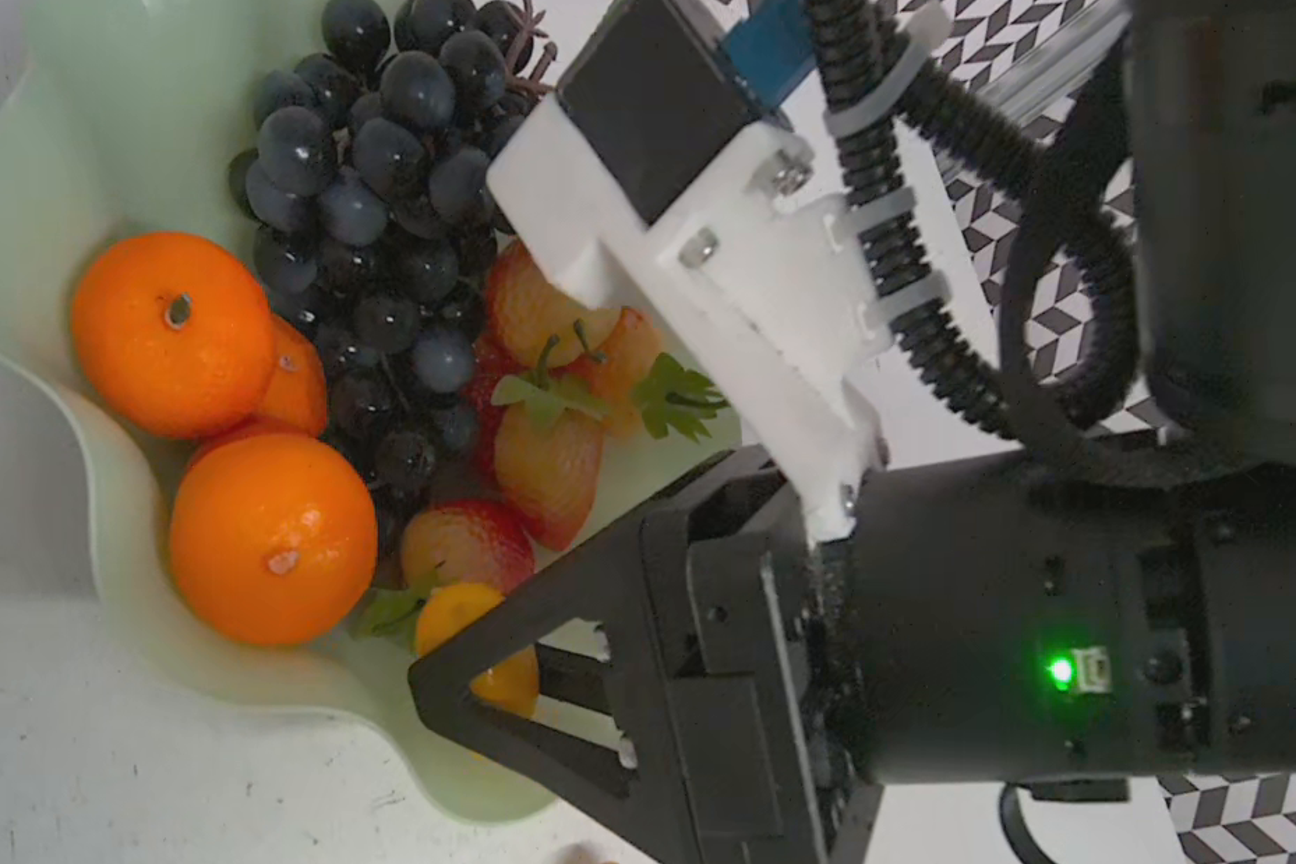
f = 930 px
Q: If I'm looking into the lens and want the strawberry at (522, 324) moved next to the orange fruit at (271, 504), do I move it to my right or left?
(A) right
(B) left
A: (A)
Q: If the wrist camera were aimed at the orange fruit at (271, 504), which way should it pan to aim at the strawberry at (522, 324), right or left?
(A) left
(B) right
A: (B)
Q: In a top-to-bottom list of what's in the photo, would the orange fruit at (271, 504) be placed after the strawberry at (522, 324)?
(A) no
(B) yes
A: (B)
Q: Measuring sideways from the fruit bowl at (122, 126), which edge of the frame, right or left, could a ruler reach only in the longest distance?
(A) right
(B) left
A: (A)
